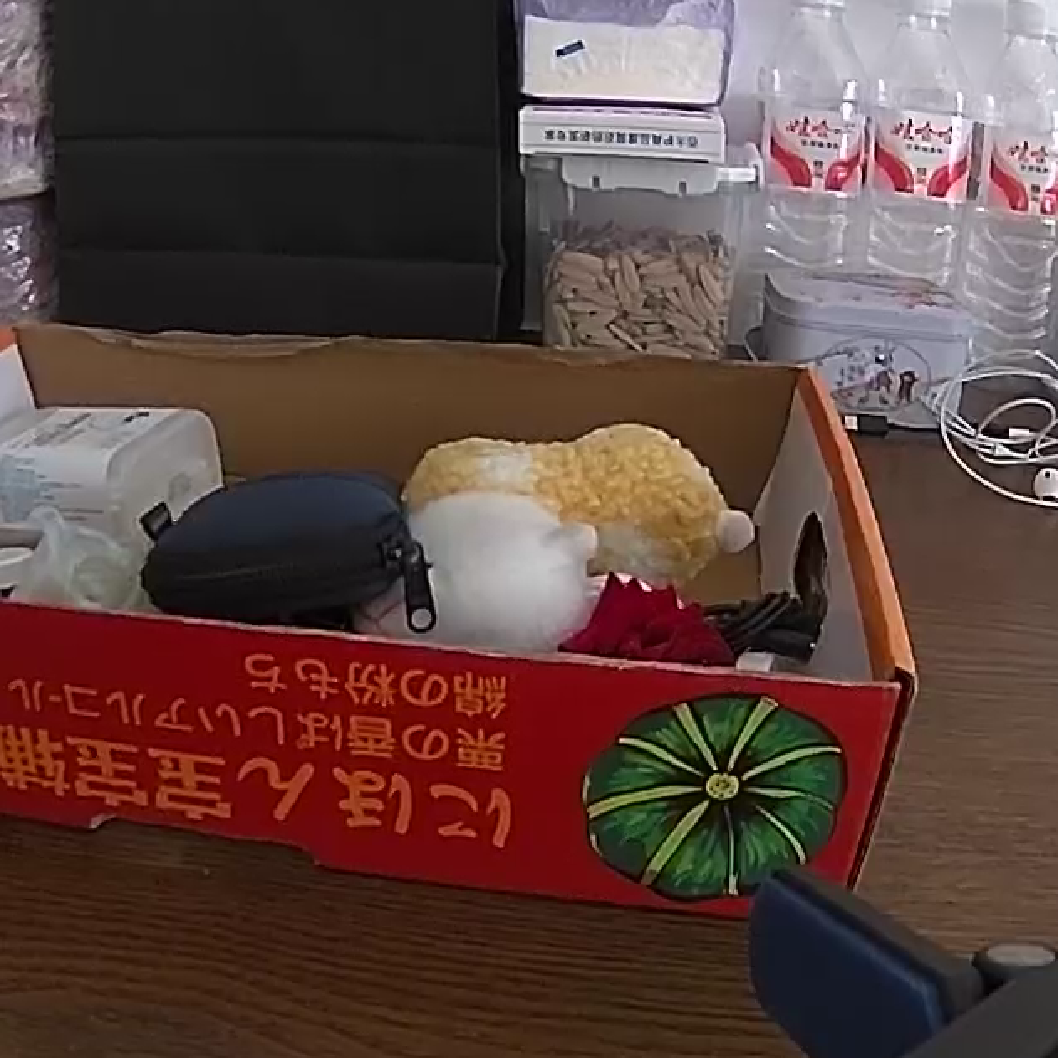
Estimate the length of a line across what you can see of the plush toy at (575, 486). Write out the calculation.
True size: about 10.4 cm
Endpoints: (433, 448), (753, 535)
Size in the image = sqrt((753 - 433)^2 + (535 - 448)^2) = 332 px
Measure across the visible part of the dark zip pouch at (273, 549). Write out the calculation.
True size: about 7.1 cm
Endpoints: (152, 547), (422, 552)
Size in the image = sqrt((422 - 152)^2 + (552 - 547)^2) = 270 px
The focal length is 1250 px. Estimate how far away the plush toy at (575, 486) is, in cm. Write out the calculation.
Depth = focal length * true size / size in the image = 1250 * 10.4 / 332 = 39.2 cm
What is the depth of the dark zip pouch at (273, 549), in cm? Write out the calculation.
Depth = focal length * true size / size in the image = 1250 * 7.1 / 270 = 32.9 cm
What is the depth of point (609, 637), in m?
0.31
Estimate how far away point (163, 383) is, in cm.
50.2
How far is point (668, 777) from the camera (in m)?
0.27
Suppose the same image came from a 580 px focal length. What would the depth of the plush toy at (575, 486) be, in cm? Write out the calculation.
Depth = focal length * true size / size in the image = 580 * 10.4 / 332 = 18.2 cm
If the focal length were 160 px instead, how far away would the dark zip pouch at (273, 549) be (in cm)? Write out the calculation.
Depth = focal length * true size / size in the image = 160 * 7.1 / 270 = 4.2 cm
